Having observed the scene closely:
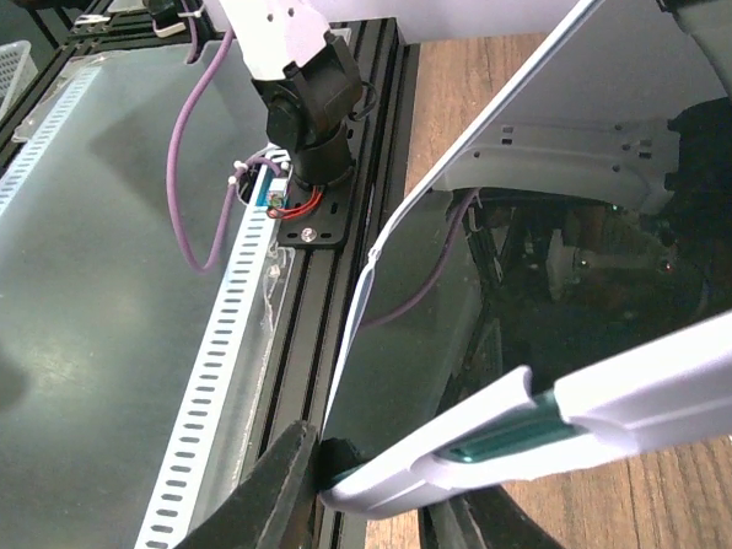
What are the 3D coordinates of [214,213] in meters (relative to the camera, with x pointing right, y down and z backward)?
(-0.168, -0.068, -0.530)

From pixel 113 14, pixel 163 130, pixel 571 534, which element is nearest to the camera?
pixel 571 534

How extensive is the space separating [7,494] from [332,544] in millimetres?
281

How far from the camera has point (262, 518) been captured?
5.7 cm

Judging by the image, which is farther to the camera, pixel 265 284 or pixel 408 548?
pixel 265 284

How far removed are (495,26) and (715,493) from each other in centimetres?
61.3

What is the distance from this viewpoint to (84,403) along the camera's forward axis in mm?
426

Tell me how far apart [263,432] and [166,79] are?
55.9 cm

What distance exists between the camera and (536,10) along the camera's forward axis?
647mm

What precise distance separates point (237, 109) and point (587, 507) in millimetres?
577

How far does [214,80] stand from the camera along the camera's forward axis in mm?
673

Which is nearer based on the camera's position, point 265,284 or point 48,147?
point 265,284

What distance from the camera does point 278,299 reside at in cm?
45.0

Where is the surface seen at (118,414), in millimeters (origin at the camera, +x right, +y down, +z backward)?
(-217, 123, -415)

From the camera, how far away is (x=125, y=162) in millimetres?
607

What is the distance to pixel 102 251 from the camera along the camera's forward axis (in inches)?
20.79

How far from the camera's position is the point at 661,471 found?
32.4cm

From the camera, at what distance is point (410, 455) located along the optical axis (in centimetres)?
6.0

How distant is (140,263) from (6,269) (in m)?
0.172

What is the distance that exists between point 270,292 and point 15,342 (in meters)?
0.273

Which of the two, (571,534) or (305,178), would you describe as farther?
(305,178)

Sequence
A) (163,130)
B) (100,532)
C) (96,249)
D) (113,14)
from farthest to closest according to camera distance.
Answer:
(113,14)
(163,130)
(96,249)
(100,532)

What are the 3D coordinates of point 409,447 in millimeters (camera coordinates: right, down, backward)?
(6, 22, -61)
